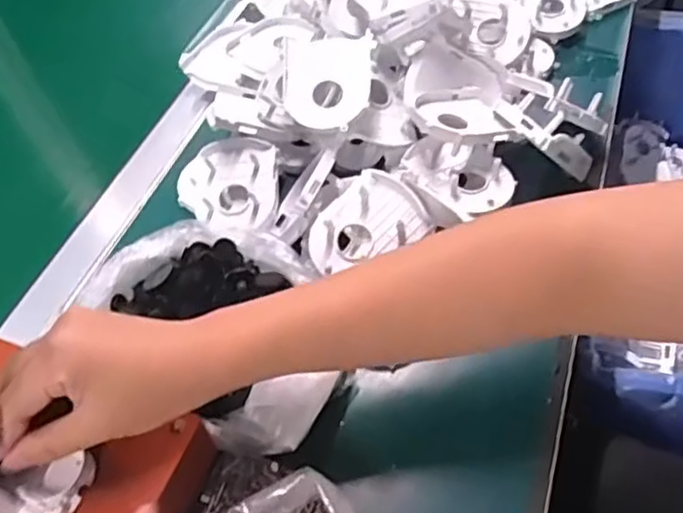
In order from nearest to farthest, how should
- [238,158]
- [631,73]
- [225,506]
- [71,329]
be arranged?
[71,329]
[225,506]
[238,158]
[631,73]

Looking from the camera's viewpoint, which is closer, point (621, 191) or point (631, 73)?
point (621, 191)

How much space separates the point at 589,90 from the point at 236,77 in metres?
0.31

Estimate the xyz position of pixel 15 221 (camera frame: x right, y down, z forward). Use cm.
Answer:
(-54.1, -6.1, 109.8)

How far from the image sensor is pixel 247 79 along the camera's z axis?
578mm

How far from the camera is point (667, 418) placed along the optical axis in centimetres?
55.9

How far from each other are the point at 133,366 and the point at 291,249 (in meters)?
0.17

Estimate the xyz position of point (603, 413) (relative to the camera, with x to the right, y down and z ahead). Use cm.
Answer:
(22.7, 13.4, 57.9)

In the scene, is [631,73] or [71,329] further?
[631,73]

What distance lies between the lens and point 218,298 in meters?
0.45

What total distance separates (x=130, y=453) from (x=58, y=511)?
1.60 inches

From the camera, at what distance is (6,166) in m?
1.05

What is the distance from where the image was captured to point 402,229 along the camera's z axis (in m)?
0.44

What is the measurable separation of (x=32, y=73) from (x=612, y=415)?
0.89 metres

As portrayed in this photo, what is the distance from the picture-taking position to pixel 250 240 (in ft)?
1.56

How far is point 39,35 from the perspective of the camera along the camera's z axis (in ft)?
3.13

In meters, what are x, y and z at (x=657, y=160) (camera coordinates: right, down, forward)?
(0.413, -0.127, 0.850)

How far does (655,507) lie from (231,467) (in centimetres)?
32.7

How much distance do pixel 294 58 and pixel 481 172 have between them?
17.0cm

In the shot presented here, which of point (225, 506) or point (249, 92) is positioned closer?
point (225, 506)

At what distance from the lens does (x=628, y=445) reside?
0.55 meters

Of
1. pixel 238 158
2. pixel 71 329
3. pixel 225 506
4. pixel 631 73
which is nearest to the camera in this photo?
pixel 71 329

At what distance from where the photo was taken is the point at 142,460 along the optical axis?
1.144 feet
